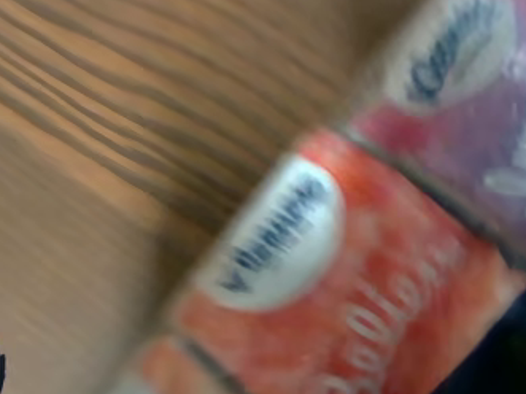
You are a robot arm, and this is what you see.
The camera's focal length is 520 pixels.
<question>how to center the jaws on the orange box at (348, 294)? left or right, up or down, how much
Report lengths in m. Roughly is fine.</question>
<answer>right: 0.02 m, then up: 0.01 m</answer>
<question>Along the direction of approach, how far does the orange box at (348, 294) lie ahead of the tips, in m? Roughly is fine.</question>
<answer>0.01 m</answer>
